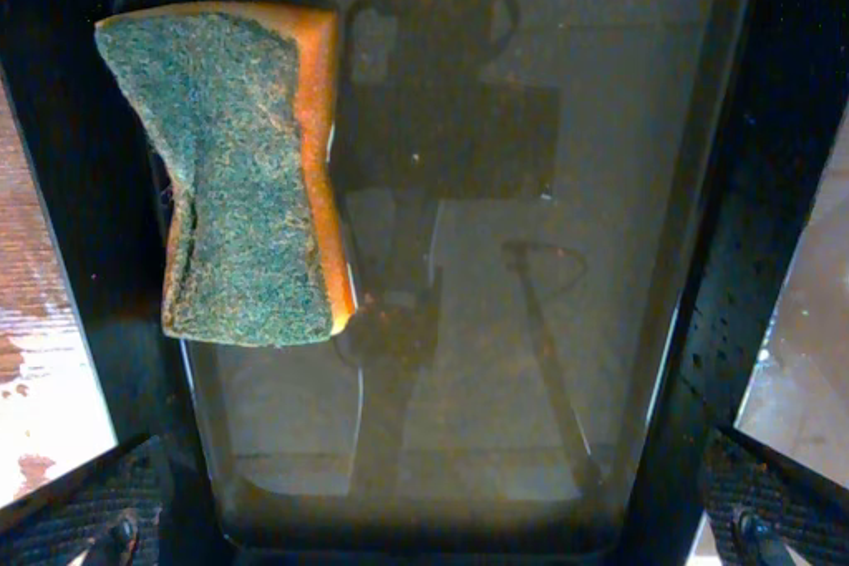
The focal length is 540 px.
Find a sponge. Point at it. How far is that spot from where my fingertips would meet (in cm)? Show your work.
Where the fingertips would meet: at (435, 459), depth ≈ 9.5 cm
Sponge: at (241, 175), depth ≈ 12.9 cm
Ahead = object depth - fingertip depth = 12.9 - 9.5 = 3.4 cm
Right of the fingertips ≈ -4.7 cm
Down from the fingertips ≈ -5.6 cm
Total distance = √(ahead² + right² + down²) = √(3.4² + (-4.7)² + (-5.6)²) = 8.1 cm
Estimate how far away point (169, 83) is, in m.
0.12
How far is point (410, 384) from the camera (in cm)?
20.4
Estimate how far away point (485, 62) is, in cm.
15.5
